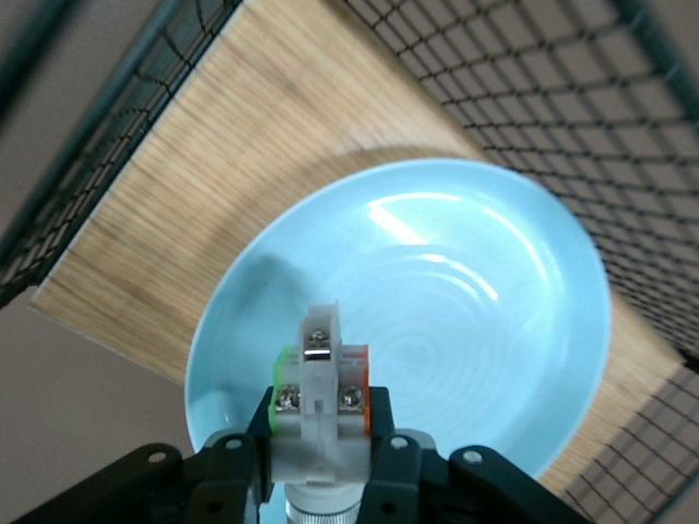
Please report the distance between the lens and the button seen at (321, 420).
Somewhere near 13 cm.
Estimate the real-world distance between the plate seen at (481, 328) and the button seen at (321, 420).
Best guess: 10 cm.
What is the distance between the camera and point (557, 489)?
That's 25 cm.
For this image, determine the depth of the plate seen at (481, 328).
About 20 cm.
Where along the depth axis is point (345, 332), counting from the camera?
Depth: 18 cm.
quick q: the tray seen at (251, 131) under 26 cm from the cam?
yes
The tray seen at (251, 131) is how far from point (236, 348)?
Best guess: 8 cm.
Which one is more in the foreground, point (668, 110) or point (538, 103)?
Should be point (668, 110).
